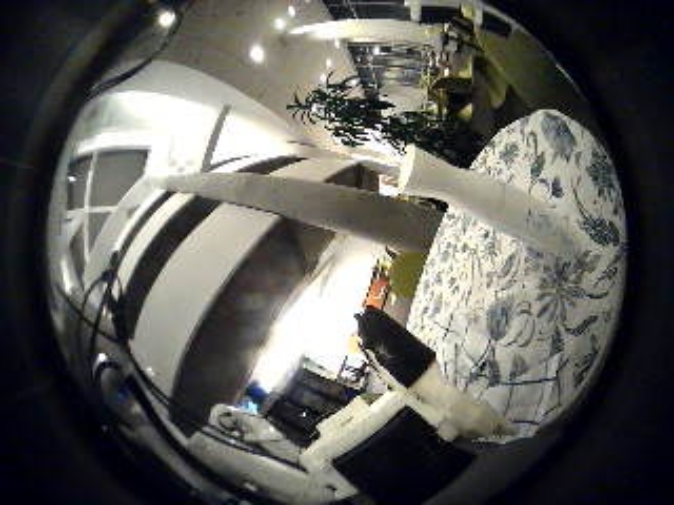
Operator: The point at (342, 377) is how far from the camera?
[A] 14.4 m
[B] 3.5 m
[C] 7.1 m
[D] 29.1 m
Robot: B
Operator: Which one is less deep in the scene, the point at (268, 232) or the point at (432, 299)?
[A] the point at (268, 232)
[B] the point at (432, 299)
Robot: B
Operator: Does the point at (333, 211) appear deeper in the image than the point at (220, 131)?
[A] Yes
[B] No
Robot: B
